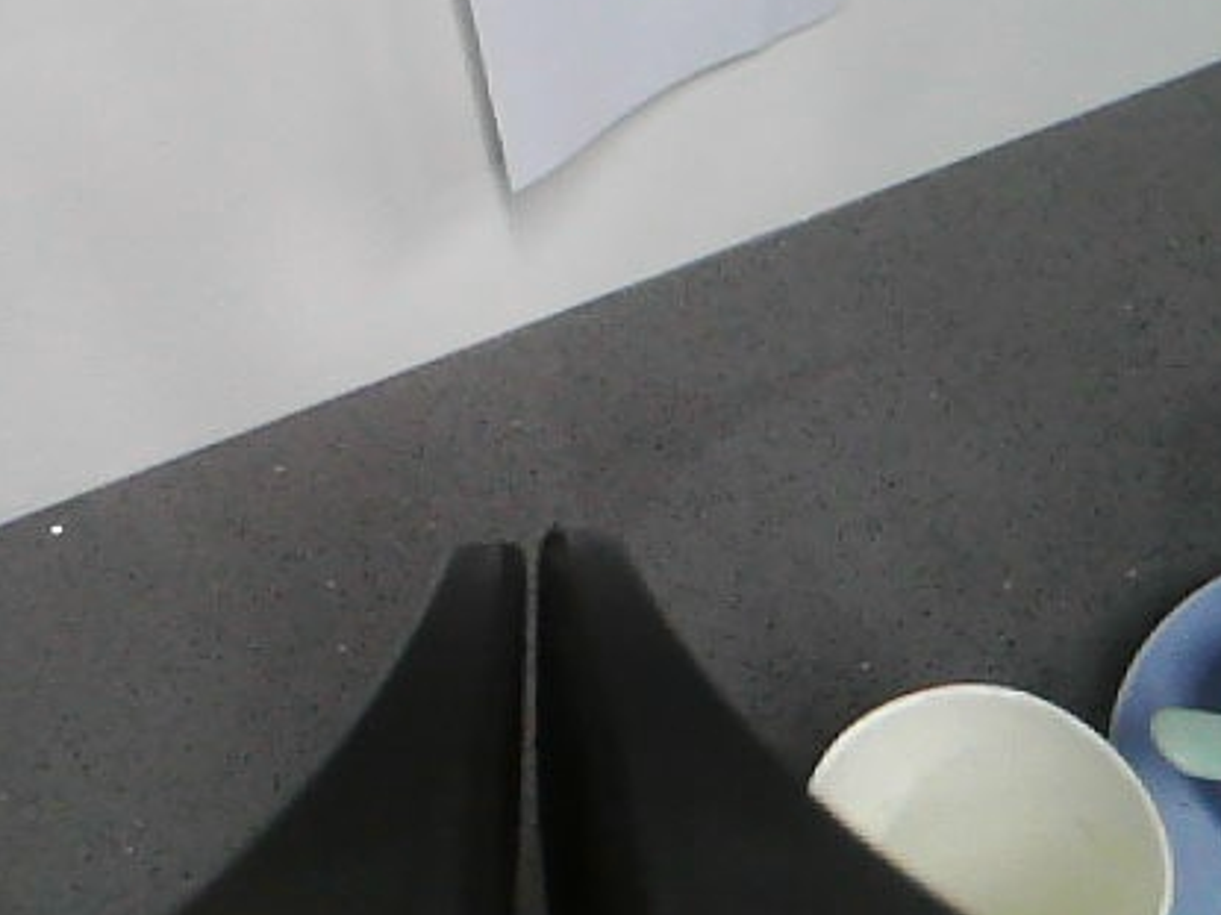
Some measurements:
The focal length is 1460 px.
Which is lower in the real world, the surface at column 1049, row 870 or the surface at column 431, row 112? the surface at column 1049, row 870
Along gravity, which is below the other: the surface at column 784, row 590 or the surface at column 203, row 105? the surface at column 784, row 590
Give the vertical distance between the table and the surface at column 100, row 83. 19.4 centimeters
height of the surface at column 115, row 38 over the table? 21.1 centimeters
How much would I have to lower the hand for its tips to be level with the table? 38.3 centimeters
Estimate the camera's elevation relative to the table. 48.1 centimeters
